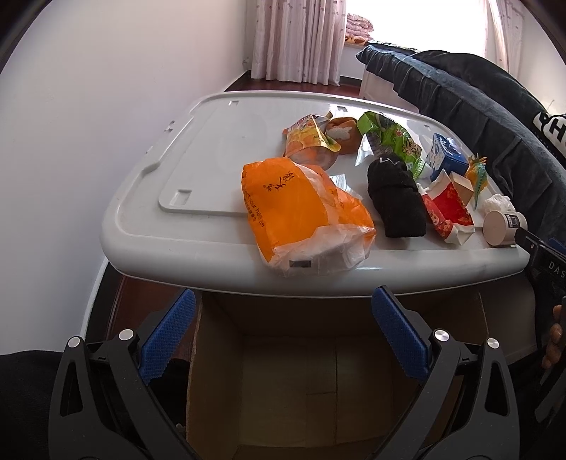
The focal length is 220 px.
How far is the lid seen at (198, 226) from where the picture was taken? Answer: 19.3 cm
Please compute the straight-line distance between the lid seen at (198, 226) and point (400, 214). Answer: 18.4 cm
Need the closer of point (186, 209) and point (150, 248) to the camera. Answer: point (150, 248)
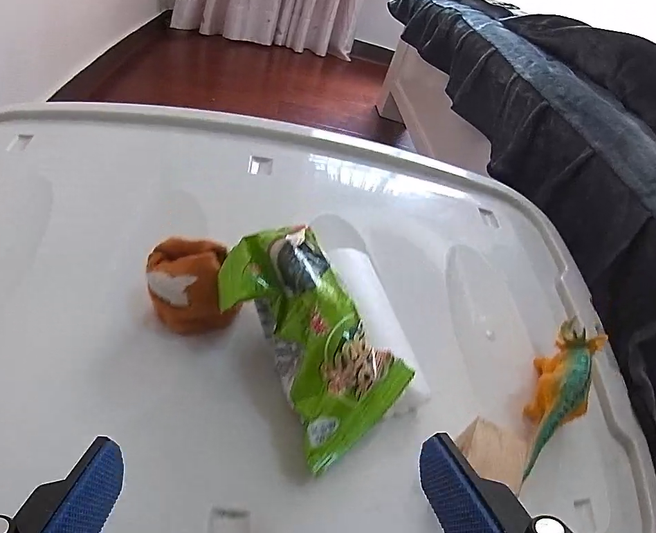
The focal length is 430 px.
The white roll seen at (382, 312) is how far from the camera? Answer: 26.2 cm
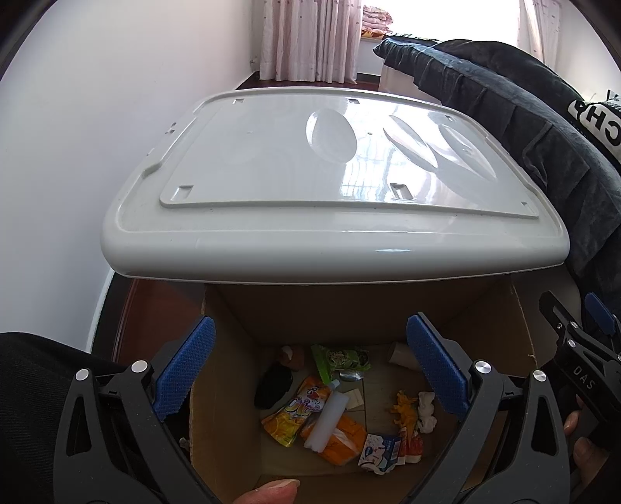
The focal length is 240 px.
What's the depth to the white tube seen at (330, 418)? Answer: 33.7 cm
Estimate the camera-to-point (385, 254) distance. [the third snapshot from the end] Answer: 17.4 cm
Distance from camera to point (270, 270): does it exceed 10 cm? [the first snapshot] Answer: yes
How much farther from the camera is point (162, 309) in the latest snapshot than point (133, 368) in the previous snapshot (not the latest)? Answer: 30.7 cm
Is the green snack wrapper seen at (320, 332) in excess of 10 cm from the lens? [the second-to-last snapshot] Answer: yes
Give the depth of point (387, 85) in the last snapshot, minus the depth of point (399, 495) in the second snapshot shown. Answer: 96.1 cm
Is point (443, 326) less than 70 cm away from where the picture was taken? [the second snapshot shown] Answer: yes
